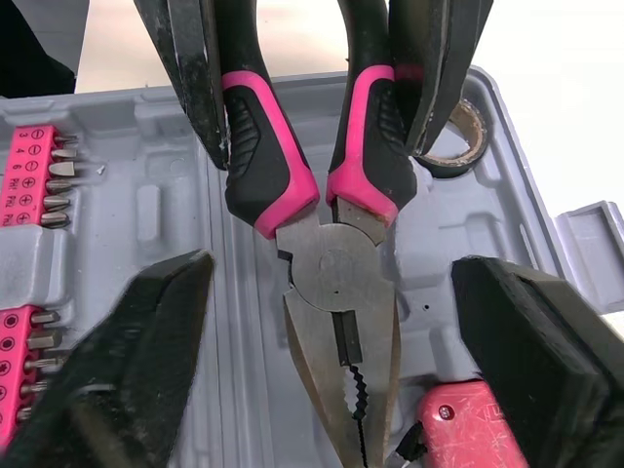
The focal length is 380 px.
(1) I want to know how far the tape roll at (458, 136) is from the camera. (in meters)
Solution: 0.174 m
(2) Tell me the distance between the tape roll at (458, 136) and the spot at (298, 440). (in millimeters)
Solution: 141 mm
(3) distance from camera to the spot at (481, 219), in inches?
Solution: 6.4 in
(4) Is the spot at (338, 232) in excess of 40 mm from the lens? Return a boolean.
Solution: true
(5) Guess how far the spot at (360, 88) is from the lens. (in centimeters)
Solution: 9.4 cm
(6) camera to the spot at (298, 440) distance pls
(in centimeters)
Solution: 12.3 cm
